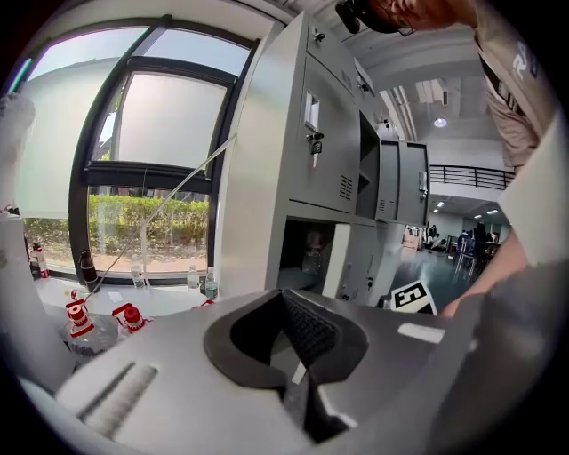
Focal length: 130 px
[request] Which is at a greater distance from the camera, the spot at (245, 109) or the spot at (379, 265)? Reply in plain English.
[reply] Of the spot at (245, 109) and the spot at (379, 265), the more remote from the camera is the spot at (379, 265).
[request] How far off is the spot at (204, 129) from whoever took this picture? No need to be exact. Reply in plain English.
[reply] Seen from the camera, the spot at (204, 129) lies at a depth of 69cm.
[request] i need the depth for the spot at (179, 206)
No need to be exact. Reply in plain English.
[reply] Looking through the camera, the spot at (179, 206) is about 70cm away.
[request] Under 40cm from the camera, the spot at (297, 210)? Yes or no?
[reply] Yes.
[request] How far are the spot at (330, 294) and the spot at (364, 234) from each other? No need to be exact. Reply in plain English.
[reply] From the spot at (330, 294) to the spot at (364, 234) it is 28cm.
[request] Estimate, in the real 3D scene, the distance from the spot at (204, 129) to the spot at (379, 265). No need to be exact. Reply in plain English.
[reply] Measured in 3D, the distance from the spot at (204, 129) to the spot at (379, 265) is 147cm.
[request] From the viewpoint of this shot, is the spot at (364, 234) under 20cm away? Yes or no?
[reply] No.
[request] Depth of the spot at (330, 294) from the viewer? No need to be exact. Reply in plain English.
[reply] The range from the camera to the spot at (330, 294) is 44cm.
